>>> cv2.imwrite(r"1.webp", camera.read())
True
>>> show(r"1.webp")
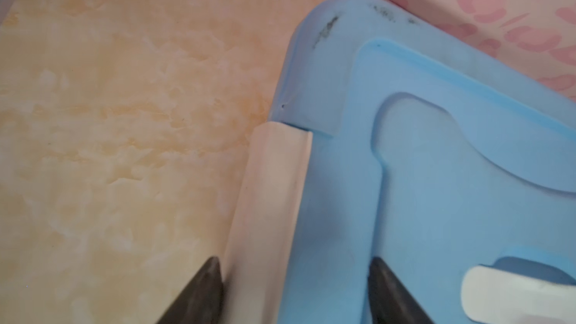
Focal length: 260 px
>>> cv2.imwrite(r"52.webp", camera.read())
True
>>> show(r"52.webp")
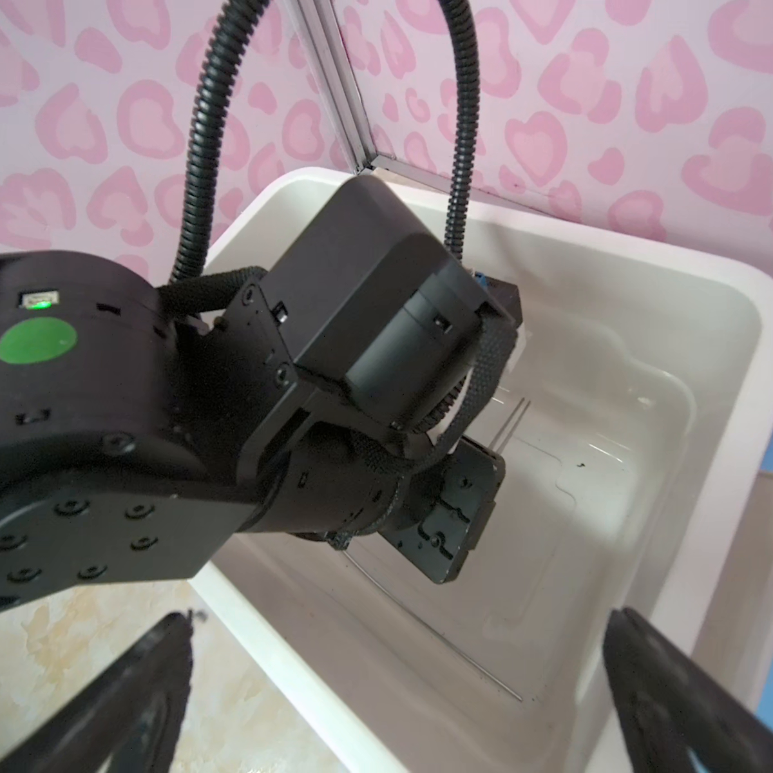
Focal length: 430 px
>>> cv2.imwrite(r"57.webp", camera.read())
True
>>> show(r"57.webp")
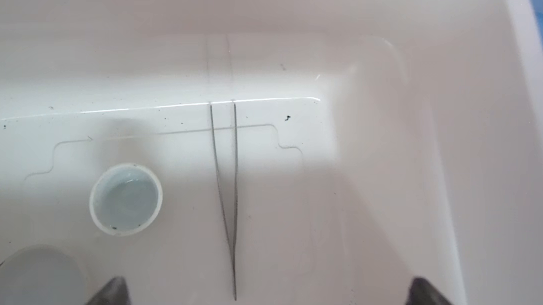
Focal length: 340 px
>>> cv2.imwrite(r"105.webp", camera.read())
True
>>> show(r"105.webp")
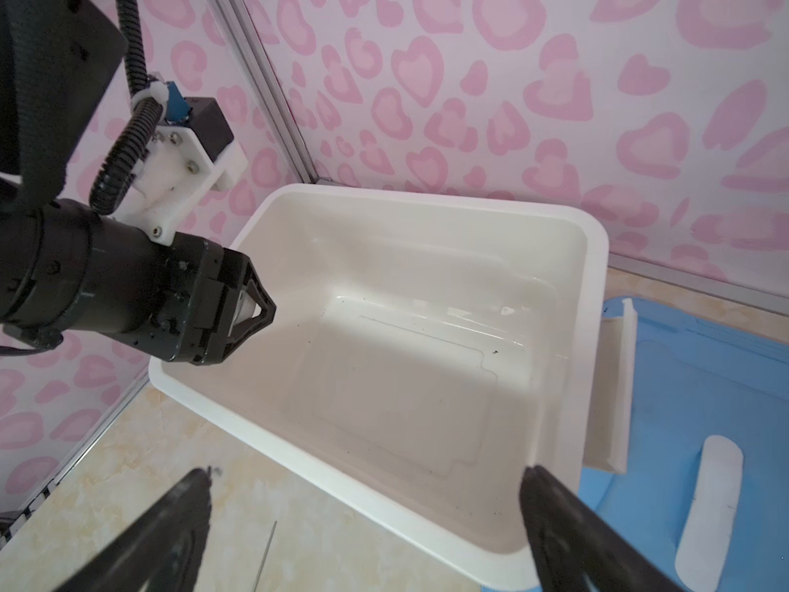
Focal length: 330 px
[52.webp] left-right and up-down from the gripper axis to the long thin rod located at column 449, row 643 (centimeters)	4 right; 20 down
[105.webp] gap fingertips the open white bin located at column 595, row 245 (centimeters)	22
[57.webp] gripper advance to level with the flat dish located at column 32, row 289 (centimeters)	8
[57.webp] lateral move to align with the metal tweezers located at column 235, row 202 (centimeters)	2 left
